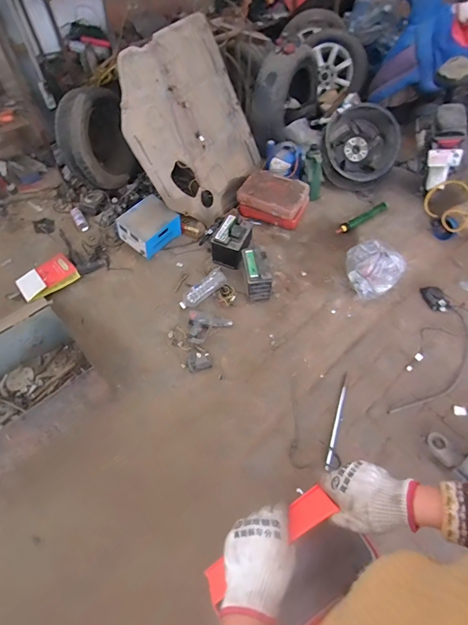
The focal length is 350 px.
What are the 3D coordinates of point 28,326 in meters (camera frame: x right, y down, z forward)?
(-0.904, 0.063, 1.525)

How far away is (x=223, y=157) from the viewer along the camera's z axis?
6.391ft

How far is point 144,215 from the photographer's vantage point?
1.81m

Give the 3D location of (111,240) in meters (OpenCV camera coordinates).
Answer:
(-0.707, -0.412, 2.000)

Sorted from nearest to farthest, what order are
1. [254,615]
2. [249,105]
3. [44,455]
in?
[254,615]
[44,455]
[249,105]

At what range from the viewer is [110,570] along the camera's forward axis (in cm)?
123.0

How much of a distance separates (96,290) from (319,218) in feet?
4.33

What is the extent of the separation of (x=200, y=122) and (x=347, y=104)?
1048 millimetres

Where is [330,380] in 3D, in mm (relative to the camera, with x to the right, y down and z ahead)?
(450, 318, 1622)

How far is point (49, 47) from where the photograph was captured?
2.02 m

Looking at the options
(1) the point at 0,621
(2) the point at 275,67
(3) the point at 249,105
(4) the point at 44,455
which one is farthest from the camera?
(3) the point at 249,105

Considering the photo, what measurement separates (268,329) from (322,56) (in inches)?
69.36

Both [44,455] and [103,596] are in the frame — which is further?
[44,455]

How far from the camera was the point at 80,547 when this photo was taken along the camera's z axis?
1260 mm

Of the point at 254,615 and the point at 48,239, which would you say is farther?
the point at 48,239

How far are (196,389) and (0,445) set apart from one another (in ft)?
2.53

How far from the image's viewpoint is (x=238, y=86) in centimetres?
204.5

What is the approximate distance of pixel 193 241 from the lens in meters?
2.00

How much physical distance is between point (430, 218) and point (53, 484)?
2299mm

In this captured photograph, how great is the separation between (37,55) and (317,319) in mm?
2189

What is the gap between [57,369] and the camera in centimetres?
158.7

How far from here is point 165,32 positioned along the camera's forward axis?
154.8 cm
